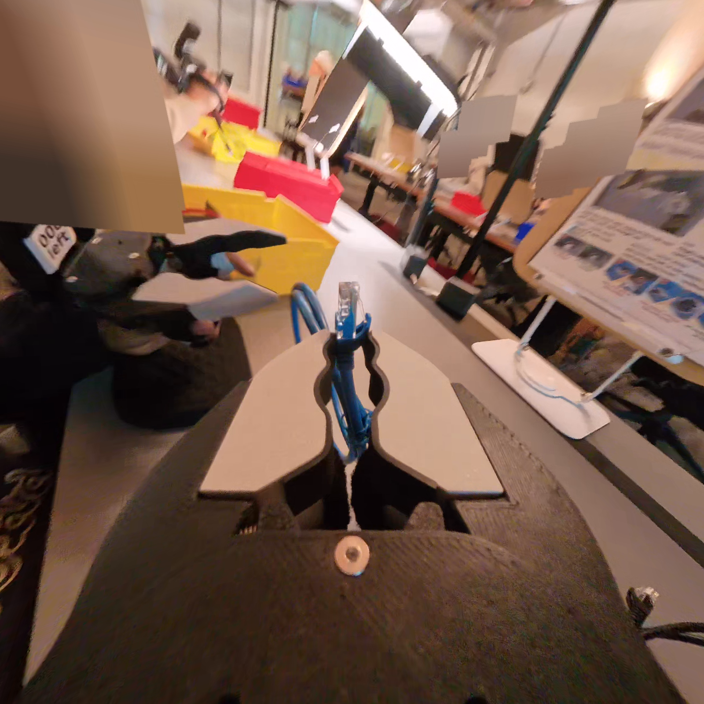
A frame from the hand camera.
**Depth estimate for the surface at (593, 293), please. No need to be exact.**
Looks like 44 cm.

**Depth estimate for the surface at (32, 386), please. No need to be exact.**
Looks like 26 cm.

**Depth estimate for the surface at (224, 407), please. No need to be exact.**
Looks like 8 cm.

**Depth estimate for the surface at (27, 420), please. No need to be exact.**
Looks like 26 cm.

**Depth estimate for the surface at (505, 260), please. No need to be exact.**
Looks like 176 cm.

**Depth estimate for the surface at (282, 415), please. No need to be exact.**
Looks like 8 cm.

